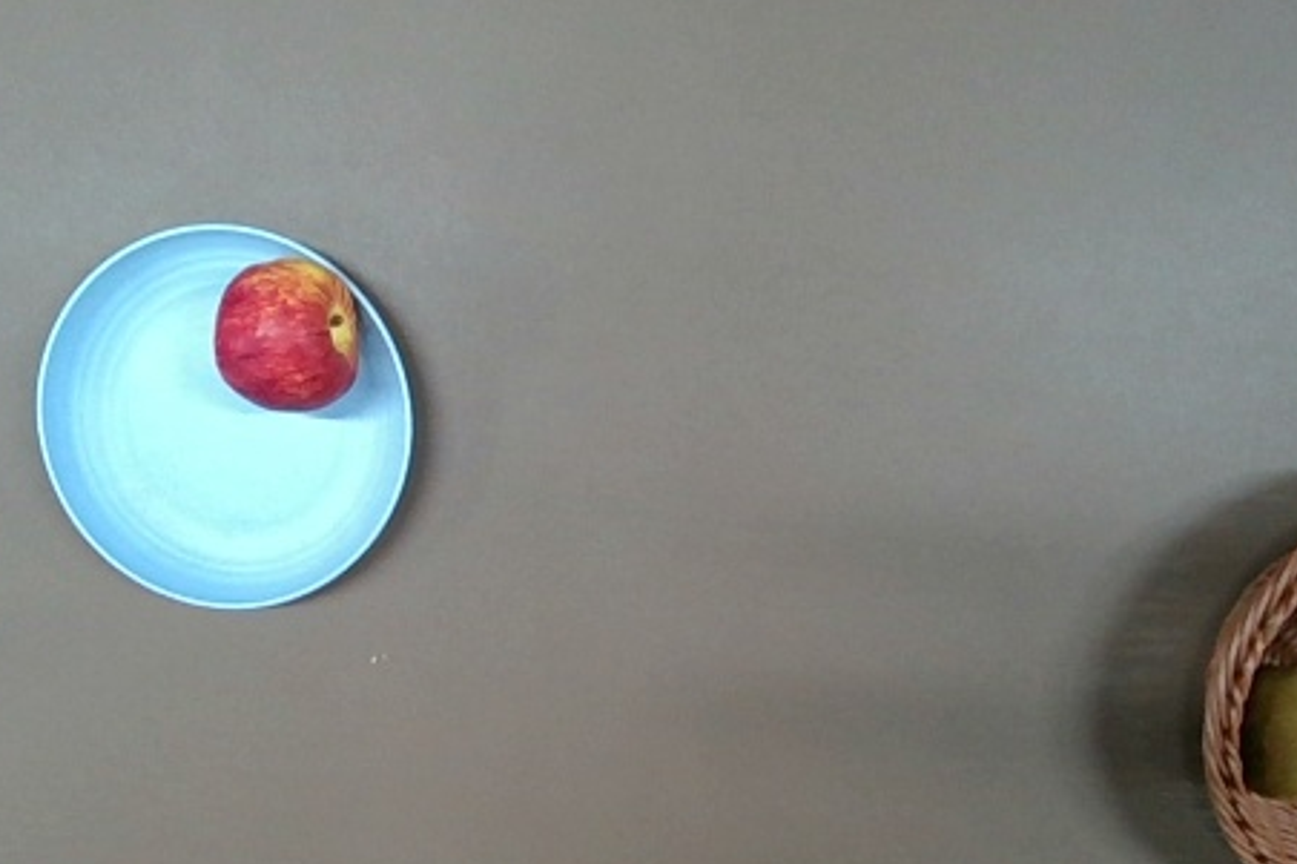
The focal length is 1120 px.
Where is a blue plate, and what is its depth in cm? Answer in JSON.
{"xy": [219, 498], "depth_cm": 60.7}
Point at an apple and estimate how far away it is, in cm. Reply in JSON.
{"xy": [288, 345], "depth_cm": 52.1}
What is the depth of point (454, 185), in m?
0.58
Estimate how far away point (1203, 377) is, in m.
0.58
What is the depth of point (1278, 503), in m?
0.59
